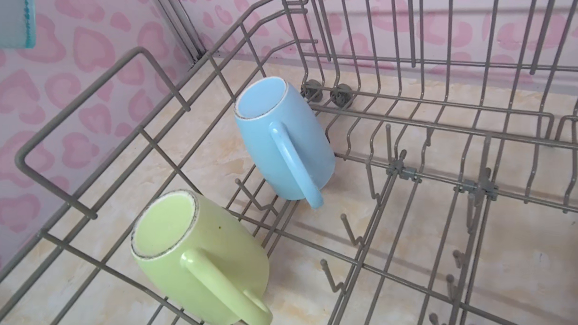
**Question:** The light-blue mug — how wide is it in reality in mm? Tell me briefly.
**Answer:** 73 millimetres wide.

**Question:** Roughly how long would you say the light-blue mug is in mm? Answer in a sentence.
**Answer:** I'd put the light-blue mug at 129 millimetres.

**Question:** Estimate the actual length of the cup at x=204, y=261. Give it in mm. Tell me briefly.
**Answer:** Estimated 115 millimetres.

